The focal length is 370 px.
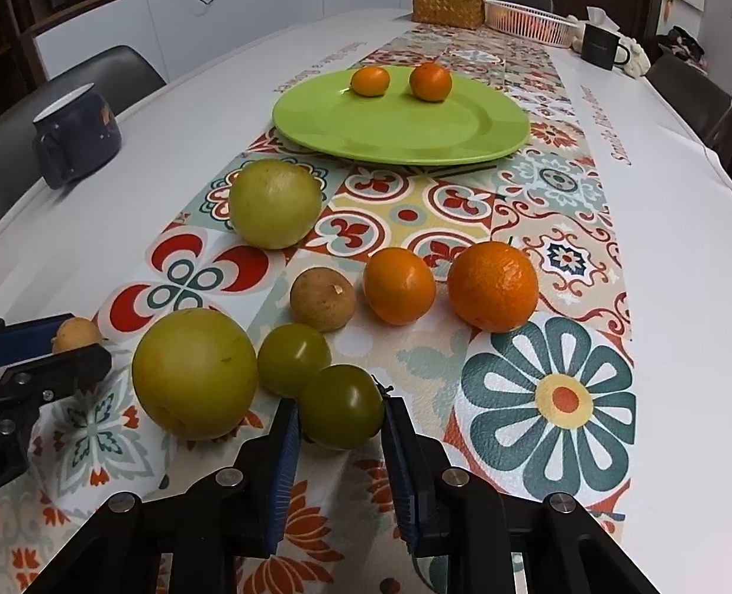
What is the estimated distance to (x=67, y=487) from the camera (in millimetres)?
109

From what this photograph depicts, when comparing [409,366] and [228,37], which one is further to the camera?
[228,37]

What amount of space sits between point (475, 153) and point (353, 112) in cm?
13.3

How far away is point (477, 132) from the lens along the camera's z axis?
0.27 metres

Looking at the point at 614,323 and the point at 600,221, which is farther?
the point at 600,221

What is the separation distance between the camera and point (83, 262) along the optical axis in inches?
7.82

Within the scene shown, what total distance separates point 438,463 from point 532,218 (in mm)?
182

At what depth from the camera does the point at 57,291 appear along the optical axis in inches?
7.24

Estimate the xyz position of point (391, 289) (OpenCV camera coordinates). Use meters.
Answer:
(0.010, -0.003, 0.149)

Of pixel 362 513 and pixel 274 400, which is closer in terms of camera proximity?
pixel 362 513

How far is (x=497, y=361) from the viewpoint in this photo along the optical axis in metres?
0.15

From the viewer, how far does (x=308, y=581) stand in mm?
98

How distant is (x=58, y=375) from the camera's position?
0.335 feet

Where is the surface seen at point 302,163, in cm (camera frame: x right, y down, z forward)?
(-4.5, -9.8, 25.2)

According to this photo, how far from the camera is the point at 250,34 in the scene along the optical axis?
3.703ft

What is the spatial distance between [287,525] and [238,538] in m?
0.06

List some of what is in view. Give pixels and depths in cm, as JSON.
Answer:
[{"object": "small dark green fruit", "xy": [342, 406], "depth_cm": 10.5}]

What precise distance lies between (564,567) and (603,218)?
242 millimetres
